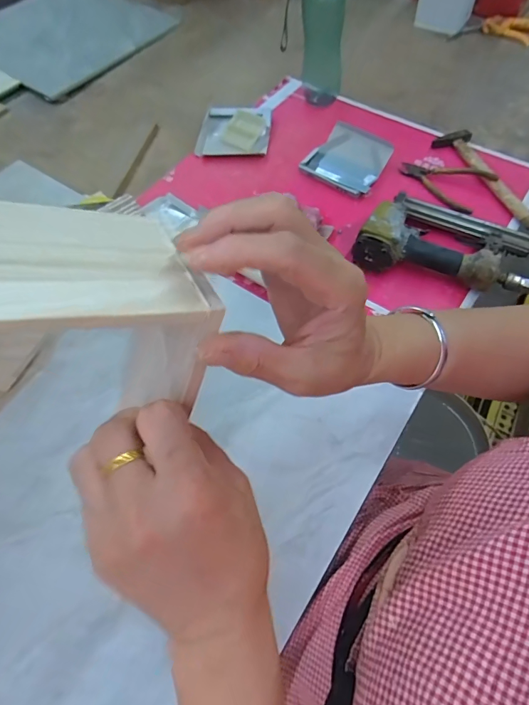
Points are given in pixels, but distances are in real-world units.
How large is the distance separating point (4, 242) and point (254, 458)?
35.2cm

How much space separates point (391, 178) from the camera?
664mm

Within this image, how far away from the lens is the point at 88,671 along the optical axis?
40.4cm

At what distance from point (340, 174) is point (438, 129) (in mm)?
237

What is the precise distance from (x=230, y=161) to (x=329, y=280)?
24.84 inches

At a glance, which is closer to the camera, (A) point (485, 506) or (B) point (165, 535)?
(B) point (165, 535)

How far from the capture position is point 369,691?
0.751 feet

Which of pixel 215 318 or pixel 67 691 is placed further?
pixel 67 691

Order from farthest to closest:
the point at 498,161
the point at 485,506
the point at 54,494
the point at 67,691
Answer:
1. the point at 498,161
2. the point at 54,494
3. the point at 67,691
4. the point at 485,506

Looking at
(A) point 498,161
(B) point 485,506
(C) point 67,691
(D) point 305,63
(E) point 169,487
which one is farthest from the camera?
(D) point 305,63

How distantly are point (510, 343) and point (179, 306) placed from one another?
0.26 metres

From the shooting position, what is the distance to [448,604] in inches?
8.73

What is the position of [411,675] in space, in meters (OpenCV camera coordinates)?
(0.073, 0.157, 0.209)

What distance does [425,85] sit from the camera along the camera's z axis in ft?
2.73

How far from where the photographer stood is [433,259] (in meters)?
0.55

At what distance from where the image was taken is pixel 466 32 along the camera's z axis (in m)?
0.87

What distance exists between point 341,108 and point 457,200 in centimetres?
33.6

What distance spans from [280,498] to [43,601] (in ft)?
0.81

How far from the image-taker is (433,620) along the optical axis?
8.70 inches

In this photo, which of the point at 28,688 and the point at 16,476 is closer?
the point at 28,688

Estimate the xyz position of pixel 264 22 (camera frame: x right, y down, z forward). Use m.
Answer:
(0.001, -0.867, 0.992)

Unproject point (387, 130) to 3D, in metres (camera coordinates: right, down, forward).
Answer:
(0.254, -0.458, 0.779)

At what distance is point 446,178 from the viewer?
658mm
